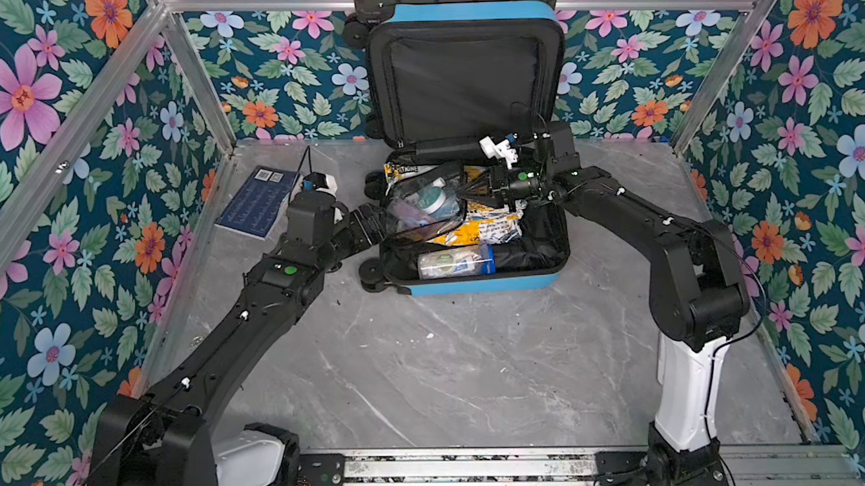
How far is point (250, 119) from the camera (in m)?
1.212
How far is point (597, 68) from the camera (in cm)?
109.5
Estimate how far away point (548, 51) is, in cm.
88.8
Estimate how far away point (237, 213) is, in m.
1.072
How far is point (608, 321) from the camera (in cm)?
92.4
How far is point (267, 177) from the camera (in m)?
1.133
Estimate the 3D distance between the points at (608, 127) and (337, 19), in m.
0.728
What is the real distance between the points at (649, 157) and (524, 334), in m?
0.596
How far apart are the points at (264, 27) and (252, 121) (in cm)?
29.1
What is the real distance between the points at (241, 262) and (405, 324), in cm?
38.0
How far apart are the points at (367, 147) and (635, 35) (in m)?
0.678
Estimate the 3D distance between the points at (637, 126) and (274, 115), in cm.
93.3
